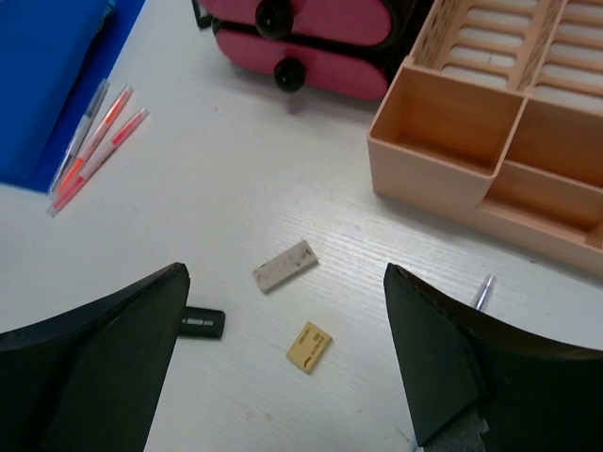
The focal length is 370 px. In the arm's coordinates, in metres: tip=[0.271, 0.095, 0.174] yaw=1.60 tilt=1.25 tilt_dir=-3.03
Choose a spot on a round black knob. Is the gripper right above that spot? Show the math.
Round black knob: at (273, 21)
Where the gripper would land: (338, 319)
Offset right in the image ≈ -0.031 m
Offset up in the image ≈ 0.209 m
Image right, in the arm's axes = (cos(yaw), sin(yaw)) = (cos(1.60), sin(1.60)) = (-0.029, 1.000)
Image up, in the arm's axes = (-sin(yaw), cos(yaw)) = (-1.000, -0.029)
Move = offset right * image right + offset up * image up = -0.031 * (-0.029, 1.000) + 0.209 * (-1.000, -0.029) = (-0.208, -0.037) m
New position = tip + move = (0.271, 0.095) + (-0.208, -0.037) = (0.063, 0.058) m
Length of the move = sqrt((-0.208)^2 + (-0.037)^2) = 0.211 m
Lined up (within 0.02 m)? 0.211 >= 0.02, so no
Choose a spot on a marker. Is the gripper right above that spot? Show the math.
Marker: at (124, 132)
Where the gripper would land: (338, 319)
Offset right in the image ≈ -0.230 m
Offset up in the image ≈ 0.204 m
Image right, in the arm's axes = (cos(yaw), sin(yaw)) = (cos(1.60), sin(1.60)) = (-0.029, 1.000)
Image up, in the arm's axes = (-sin(yaw), cos(yaw)) = (-1.000, -0.029)
Move = offset right * image right + offset up * image up = -0.230 * (-0.029, 1.000) + 0.204 * (-1.000, -0.029) = (-0.197, -0.236) m
New position = tip + move = (0.271, 0.095) + (-0.197, -0.236) = (0.074, -0.141) m
Length of the move = sqrt((-0.197)^2 + (-0.236)^2) = 0.307 m
Lined up (within 0.02 m)? 0.307 >= 0.02, so no
